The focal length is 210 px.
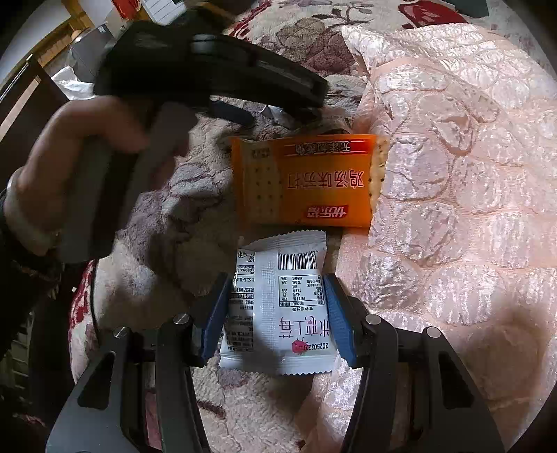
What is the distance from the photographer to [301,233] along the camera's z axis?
126mm

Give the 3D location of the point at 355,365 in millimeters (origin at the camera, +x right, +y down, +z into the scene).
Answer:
(29, 49, 62)

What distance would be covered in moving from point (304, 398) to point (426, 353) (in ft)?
0.273

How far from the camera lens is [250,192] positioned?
0.140 meters

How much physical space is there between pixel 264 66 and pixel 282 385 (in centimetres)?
17.9

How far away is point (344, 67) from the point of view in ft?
0.778

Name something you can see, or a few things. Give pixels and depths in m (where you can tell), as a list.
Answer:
- orange cracker pack [306,181]: 0.126 m
- peach quilt [452,174]
- white strawberry snack packet [278,309]: 0.101 m
- fuzzy floral blanket [167,208]: 0.186 m

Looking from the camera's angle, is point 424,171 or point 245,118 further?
point 245,118

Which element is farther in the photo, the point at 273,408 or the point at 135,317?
the point at 135,317

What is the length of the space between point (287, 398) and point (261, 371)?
0.037 meters

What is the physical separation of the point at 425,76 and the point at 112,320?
0.293 meters

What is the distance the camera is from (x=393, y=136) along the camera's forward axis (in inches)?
3.10

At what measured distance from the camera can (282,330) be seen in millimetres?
96

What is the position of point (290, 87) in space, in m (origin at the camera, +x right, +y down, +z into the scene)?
(0.008, -0.079, 0.102)

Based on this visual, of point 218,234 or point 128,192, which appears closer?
point 128,192

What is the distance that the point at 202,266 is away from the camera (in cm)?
14.3

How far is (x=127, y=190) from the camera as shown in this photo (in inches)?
3.65

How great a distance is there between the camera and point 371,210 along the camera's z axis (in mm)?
116
